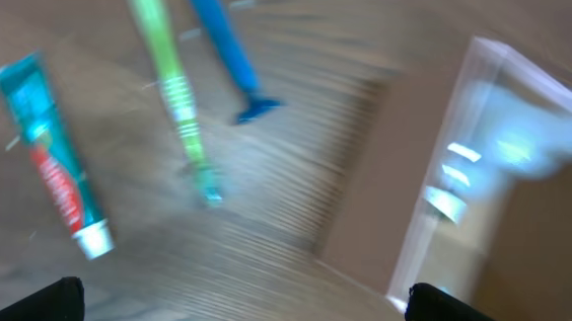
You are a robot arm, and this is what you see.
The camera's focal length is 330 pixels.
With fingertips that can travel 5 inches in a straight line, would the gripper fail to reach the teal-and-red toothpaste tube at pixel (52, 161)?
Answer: yes
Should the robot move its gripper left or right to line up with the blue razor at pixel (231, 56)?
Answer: left
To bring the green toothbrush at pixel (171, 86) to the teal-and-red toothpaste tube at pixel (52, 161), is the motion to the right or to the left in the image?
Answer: left
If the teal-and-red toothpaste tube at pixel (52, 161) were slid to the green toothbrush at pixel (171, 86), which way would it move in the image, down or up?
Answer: up
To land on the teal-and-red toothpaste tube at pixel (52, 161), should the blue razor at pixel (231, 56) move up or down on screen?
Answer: down
